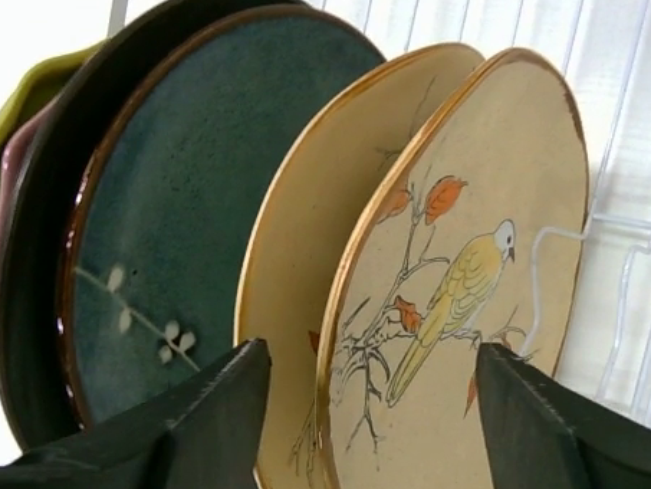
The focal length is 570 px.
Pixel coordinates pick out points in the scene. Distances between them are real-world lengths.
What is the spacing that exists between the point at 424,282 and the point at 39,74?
0.170 meters

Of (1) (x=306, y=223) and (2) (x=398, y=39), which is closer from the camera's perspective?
(1) (x=306, y=223)

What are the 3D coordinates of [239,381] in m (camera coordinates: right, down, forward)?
(-0.019, 0.030, 0.124)

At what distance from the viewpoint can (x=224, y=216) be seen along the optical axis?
0.213 m

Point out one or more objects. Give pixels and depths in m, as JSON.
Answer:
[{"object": "teal bowl", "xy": [190, 217], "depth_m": 0.201}, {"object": "cream bird bowl", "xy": [460, 320], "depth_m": 0.200}]

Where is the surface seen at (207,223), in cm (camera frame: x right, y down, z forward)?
(-4.2, -0.7, 20.8)

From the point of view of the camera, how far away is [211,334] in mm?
230

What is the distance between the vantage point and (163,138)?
7.24 inches

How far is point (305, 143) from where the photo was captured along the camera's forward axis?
15.8cm

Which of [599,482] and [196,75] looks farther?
[196,75]

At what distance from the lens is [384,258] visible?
6.35 inches

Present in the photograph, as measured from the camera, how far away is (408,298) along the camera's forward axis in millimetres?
174

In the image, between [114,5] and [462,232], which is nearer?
[462,232]

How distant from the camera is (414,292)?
17.7cm

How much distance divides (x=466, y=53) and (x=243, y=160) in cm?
8.9

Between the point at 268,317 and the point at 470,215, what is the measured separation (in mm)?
79

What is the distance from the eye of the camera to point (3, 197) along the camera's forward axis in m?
0.220

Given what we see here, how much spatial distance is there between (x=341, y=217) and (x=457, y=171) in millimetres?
42
